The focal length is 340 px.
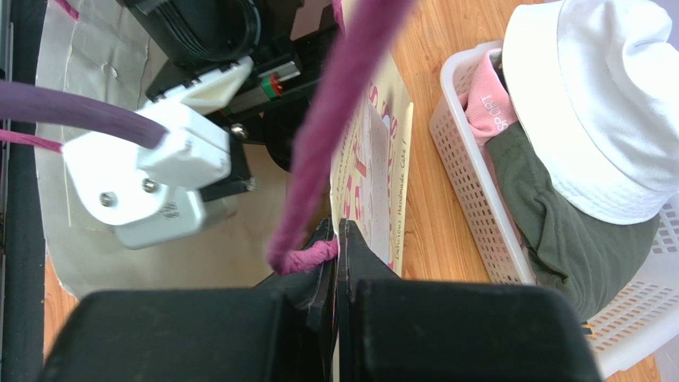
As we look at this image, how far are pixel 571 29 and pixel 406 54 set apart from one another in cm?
20.0

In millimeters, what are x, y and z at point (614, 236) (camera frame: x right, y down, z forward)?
(292, 49, 354)

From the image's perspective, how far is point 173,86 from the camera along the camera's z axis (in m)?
0.158

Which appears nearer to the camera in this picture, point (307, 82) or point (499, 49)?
point (307, 82)

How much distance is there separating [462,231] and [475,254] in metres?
0.032

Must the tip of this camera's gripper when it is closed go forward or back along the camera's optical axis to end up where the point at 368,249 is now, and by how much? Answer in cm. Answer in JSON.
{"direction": "back", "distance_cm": 4.4}

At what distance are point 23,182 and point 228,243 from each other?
200mm

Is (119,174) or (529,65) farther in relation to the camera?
(529,65)

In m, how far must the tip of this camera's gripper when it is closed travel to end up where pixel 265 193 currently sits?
0.239

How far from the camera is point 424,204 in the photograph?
428 mm

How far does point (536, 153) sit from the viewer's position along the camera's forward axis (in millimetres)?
326

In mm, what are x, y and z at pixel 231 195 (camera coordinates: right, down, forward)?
(-37, 2, 120)

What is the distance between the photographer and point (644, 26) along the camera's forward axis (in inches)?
11.27

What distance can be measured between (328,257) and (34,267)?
0.347 metres

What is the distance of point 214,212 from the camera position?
0.117m

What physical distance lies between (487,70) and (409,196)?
16.4 cm

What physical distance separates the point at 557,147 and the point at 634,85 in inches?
2.87

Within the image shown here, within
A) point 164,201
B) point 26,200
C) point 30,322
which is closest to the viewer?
point 164,201

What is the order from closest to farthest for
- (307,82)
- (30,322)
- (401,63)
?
1. (307,82)
2. (30,322)
3. (401,63)

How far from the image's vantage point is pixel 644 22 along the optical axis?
286mm

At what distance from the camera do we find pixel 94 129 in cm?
8.6

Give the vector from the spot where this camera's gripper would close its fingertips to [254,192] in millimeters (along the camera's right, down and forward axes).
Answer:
(-87, -14, 224)

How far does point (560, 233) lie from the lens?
299 millimetres

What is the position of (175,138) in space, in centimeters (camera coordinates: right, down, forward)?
(-4.6, -1.5, 9.9)

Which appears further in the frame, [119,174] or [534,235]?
[534,235]

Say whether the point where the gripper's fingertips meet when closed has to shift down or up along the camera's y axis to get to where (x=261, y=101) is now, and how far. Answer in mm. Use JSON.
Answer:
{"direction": "up", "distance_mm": 57}

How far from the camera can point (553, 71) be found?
330 millimetres
